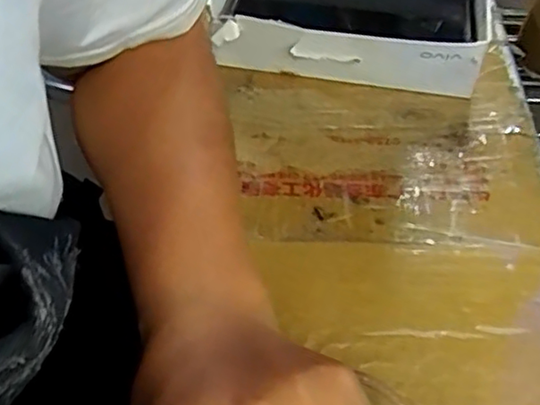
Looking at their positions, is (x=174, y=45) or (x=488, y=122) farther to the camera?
(x=488, y=122)

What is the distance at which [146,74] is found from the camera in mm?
316

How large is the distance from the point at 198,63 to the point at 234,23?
7.7 cm

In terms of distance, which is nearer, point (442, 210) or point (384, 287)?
point (384, 287)

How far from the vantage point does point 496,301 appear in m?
0.333

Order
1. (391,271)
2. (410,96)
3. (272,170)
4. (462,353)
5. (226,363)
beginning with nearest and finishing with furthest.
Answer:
(226,363), (462,353), (391,271), (272,170), (410,96)

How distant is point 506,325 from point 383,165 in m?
0.121

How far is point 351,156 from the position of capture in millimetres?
399

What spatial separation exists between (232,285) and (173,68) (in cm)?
12.6

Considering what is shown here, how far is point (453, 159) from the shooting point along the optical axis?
0.396 m

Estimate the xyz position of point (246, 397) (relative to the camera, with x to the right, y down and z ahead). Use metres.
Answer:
(-0.007, 0.061, 0.198)

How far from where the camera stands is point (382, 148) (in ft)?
1.319

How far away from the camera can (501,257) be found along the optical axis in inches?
13.80

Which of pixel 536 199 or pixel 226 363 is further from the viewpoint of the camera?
pixel 536 199

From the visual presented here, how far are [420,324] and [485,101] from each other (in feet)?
0.599

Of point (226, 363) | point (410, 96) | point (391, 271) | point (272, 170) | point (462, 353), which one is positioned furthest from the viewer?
point (410, 96)

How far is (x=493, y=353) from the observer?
314 mm

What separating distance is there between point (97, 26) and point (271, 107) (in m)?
0.163

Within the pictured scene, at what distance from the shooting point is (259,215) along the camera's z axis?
36.8 centimetres

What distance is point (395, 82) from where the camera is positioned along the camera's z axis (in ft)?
1.400

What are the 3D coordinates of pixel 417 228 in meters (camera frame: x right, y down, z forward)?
(0.087, 0.015, 0.365)

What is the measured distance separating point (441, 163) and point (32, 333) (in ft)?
0.926

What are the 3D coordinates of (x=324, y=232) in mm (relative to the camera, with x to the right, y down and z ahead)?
(32, 18, 363)
